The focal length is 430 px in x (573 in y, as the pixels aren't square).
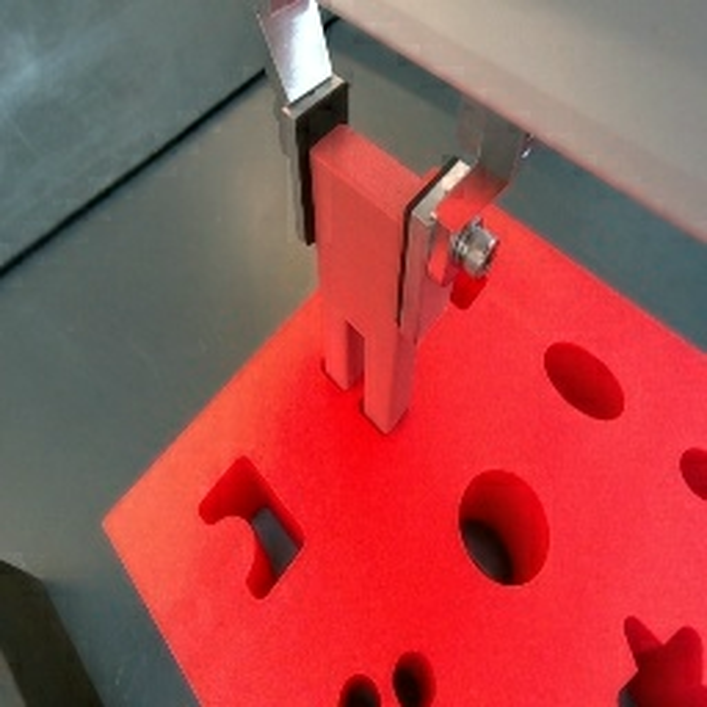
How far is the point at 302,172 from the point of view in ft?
0.442

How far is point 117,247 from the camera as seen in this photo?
1.010 feet

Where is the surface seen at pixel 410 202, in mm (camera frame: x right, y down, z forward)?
(17, -31, 116)

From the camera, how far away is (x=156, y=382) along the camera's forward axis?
261mm

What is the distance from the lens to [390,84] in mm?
386

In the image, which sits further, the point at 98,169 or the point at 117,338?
the point at 98,169

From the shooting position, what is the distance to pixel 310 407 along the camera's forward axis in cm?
19.5

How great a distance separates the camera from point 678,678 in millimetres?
159

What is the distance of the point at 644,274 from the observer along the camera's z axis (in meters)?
0.287

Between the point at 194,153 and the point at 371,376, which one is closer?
the point at 371,376

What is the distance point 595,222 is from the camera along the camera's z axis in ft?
1.013

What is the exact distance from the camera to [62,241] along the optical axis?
312 mm

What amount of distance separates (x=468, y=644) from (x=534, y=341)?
0.360 ft

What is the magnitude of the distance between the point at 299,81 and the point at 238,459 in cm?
11.7

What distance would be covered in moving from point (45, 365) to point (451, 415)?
0.247 metres

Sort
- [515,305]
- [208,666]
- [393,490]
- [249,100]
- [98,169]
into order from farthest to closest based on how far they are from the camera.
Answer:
[249,100] > [98,169] > [515,305] > [393,490] > [208,666]

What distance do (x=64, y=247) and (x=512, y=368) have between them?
308 millimetres

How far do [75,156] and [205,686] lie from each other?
0.995 ft

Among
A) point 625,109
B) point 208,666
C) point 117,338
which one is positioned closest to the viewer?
point 625,109

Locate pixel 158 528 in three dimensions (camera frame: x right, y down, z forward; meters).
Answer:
(-0.076, 0.054, 0.174)

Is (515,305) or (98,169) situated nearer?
(515,305)

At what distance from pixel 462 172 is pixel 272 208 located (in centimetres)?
22.9

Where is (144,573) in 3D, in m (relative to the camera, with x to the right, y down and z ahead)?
(-0.078, 0.064, 0.167)
